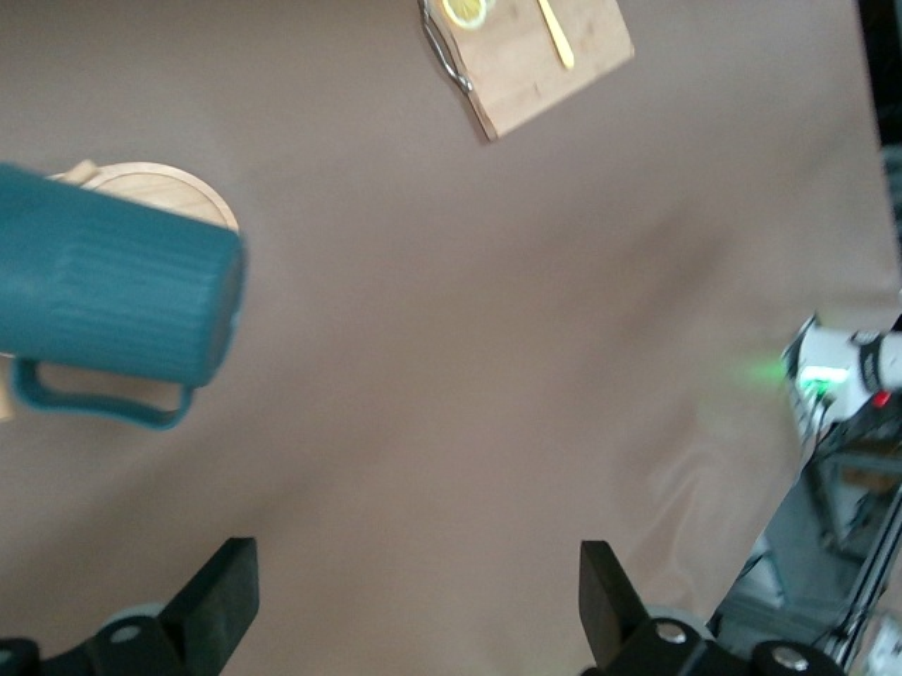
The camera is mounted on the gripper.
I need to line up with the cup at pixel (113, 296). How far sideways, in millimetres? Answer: Left by 126 mm
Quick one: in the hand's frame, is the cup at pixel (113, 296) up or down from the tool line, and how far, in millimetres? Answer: Up by 76 mm
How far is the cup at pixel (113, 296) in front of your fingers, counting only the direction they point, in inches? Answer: 2.3 in
